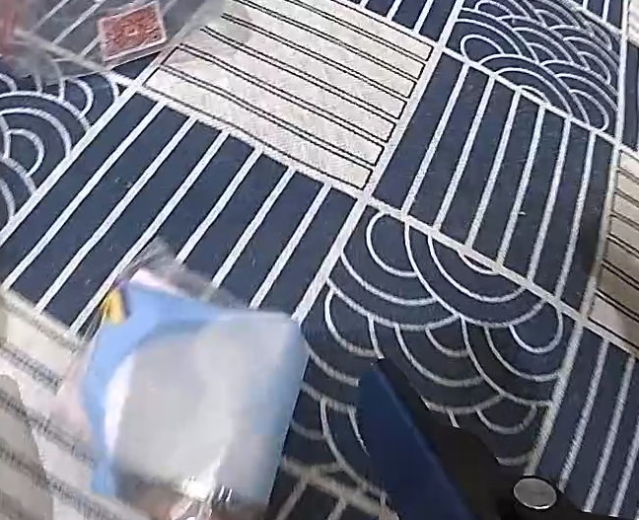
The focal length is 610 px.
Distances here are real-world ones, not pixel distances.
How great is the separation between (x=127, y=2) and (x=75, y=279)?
0.077m

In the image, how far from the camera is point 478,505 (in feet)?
0.265

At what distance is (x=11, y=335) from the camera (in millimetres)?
131

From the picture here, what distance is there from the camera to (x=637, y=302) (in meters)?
0.177

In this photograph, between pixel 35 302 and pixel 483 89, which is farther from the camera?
pixel 483 89

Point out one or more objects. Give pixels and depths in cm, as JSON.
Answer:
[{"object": "light blue wrapper", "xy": [187, 419], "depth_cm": 10.4}]

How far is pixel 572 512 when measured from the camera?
7.8 centimetres

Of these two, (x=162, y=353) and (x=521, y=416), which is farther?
(x=521, y=416)

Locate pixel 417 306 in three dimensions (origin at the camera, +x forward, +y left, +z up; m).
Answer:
(0.158, -0.026, -0.012)

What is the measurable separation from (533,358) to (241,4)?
0.146 m

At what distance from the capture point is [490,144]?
0.622 feet

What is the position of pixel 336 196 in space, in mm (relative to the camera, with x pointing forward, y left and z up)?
(168, -5, 17)

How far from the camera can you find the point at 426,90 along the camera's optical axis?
19.3cm

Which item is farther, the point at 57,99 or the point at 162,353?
the point at 57,99

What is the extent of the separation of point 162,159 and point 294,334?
0.067 metres

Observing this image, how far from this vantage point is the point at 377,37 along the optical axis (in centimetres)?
20.0

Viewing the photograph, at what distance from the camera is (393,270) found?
0.531 ft

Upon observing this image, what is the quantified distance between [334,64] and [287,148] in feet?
0.128
